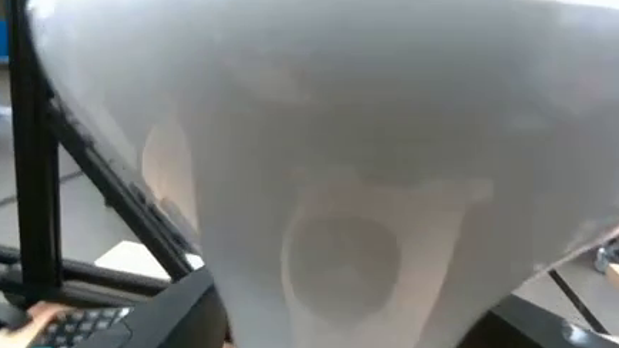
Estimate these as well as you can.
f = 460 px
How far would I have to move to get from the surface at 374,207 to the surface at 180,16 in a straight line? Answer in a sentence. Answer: The real-world distance between the surface at 374,207 and the surface at 180,16 is approximately 2.8 cm.
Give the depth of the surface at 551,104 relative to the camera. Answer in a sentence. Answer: The estimated depth of the surface at 551,104 from the camera is 4.3 cm.
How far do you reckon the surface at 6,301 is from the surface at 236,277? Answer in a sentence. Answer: From the surface at 6,301 to the surface at 236,277 it is 57.5 cm.
